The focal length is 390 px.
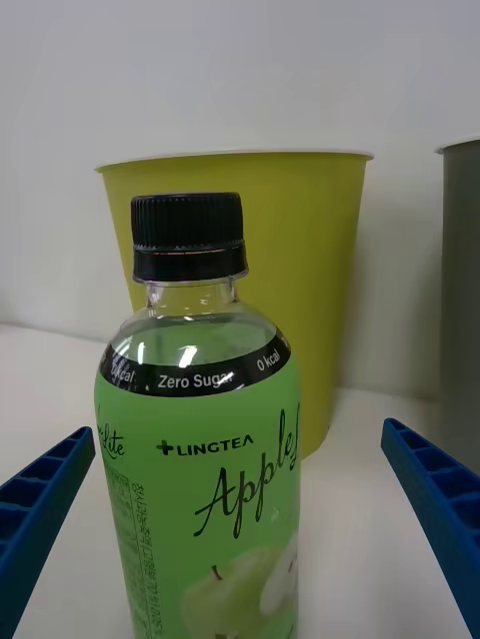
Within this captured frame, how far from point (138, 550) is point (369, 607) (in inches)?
6.26

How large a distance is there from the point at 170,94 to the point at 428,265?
30.8 centimetres

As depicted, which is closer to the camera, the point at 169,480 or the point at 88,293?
the point at 169,480

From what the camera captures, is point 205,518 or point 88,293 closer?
point 205,518

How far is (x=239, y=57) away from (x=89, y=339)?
1.393 ft

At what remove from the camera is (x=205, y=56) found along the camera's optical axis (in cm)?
37.3

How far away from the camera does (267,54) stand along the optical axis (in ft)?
1.147

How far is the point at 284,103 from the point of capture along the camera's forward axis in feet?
1.174

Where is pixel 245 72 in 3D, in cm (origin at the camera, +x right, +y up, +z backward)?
(0.6, 23.2, -36.3)

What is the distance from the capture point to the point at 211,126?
0.394 metres

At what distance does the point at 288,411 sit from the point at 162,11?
16.98 inches

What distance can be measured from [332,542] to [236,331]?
20.2 centimetres

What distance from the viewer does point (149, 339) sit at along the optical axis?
102mm

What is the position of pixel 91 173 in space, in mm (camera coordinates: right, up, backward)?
(-181, 181, -479)

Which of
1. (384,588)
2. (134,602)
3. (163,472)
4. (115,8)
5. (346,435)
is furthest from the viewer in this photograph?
(115,8)

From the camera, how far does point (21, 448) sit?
343 mm

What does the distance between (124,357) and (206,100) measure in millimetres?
365

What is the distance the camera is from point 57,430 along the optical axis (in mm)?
367

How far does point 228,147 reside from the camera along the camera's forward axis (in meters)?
0.394

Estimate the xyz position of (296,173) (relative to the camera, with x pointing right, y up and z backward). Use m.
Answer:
(0.032, 0.083, -0.219)

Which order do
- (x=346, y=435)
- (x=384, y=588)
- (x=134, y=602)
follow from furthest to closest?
(x=346, y=435) → (x=384, y=588) → (x=134, y=602)

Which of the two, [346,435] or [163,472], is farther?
[346,435]

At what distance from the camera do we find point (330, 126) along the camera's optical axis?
0.349m
